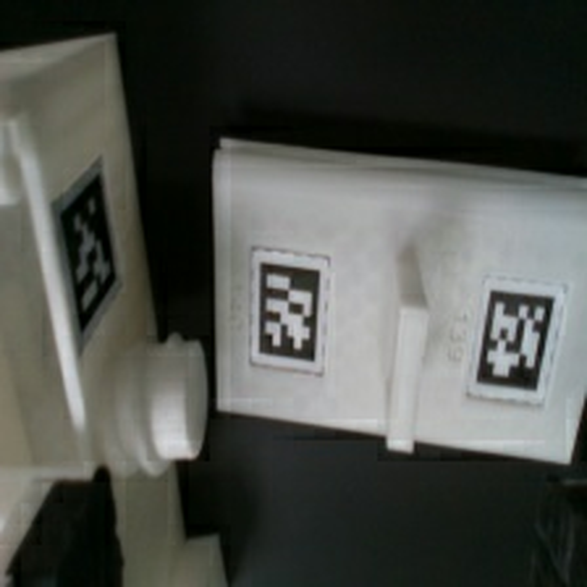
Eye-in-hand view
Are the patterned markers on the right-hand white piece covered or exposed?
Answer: Both of the markers are exposed.
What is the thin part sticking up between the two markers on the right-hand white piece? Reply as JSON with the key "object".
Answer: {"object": "raised white rib"}
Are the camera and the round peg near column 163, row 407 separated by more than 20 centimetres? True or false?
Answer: False
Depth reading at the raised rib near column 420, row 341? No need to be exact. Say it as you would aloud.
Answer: Twelve centimetres
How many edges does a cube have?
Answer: Twelve edges
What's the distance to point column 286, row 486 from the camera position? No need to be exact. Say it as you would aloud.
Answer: Seventeen centimetres
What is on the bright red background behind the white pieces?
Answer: The background is black, not red.
